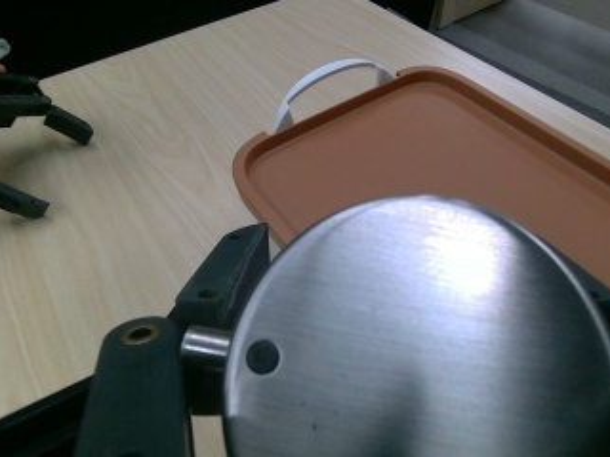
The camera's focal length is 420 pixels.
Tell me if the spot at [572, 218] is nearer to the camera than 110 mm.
no

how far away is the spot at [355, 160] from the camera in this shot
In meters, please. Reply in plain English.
Measured from the camera, the spot at [355, 160] is 0.253 m away.

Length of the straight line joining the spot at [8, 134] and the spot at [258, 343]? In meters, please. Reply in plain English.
The actual distance between the spot at [8, 134] and the spot at [258, 343] is close to 0.501 m.

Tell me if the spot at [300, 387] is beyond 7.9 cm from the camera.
no

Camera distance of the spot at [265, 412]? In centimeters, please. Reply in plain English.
The estimated depth of the spot at [265, 412] from the camera is 6.2 cm.

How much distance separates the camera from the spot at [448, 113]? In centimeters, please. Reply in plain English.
The spot at [448, 113] is at a depth of 27.6 cm.

